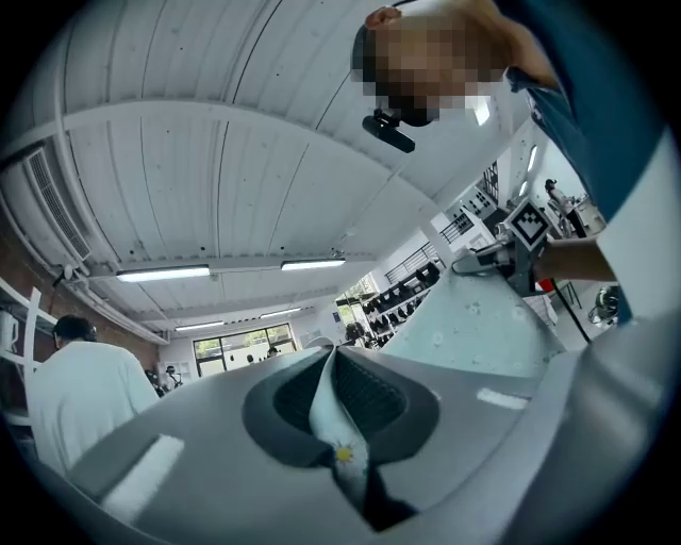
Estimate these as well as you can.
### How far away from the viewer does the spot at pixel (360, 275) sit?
4.68 m.

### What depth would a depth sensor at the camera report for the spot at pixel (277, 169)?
1.40 m.

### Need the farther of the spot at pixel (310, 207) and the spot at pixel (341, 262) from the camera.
The spot at pixel (341, 262).

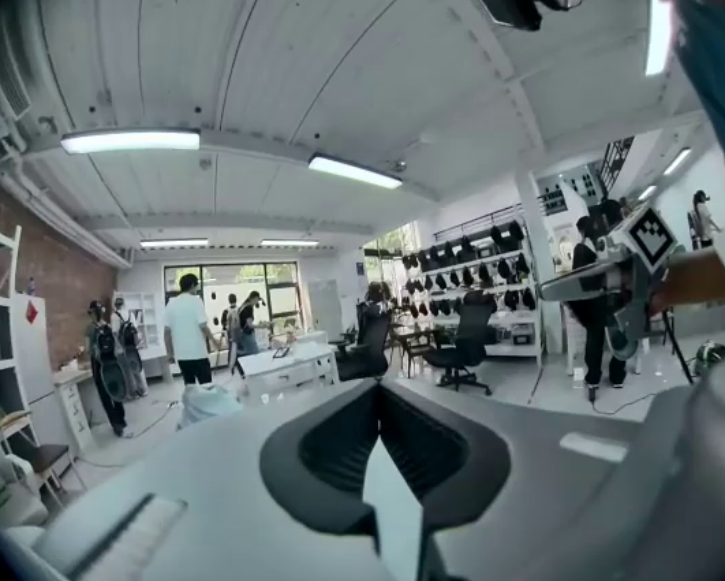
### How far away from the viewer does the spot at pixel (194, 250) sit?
4.10 m.

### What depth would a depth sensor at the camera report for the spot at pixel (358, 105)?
1.50 m.

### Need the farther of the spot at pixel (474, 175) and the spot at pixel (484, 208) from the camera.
The spot at pixel (484, 208).

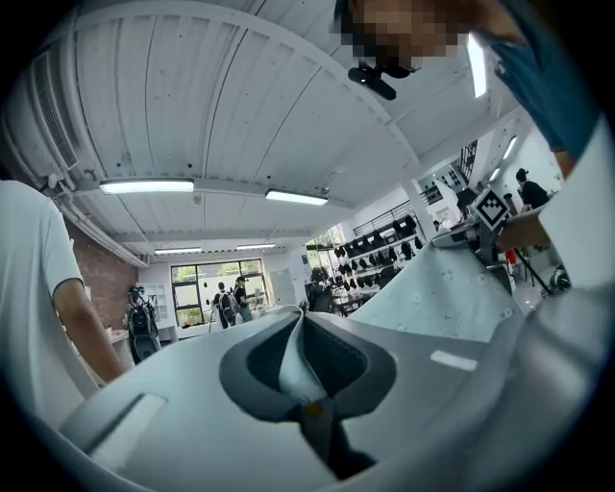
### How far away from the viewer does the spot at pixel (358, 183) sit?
2.93 m.

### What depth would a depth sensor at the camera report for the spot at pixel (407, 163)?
2.48 m.

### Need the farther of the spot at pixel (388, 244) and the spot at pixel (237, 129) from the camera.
The spot at pixel (388, 244).

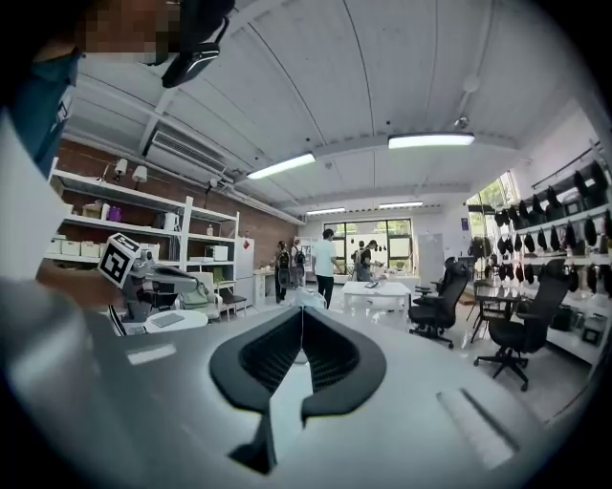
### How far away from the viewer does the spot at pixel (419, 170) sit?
2.39 m.

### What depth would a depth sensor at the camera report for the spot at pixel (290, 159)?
1.91 m.

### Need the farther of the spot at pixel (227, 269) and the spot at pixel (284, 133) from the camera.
The spot at pixel (227, 269).

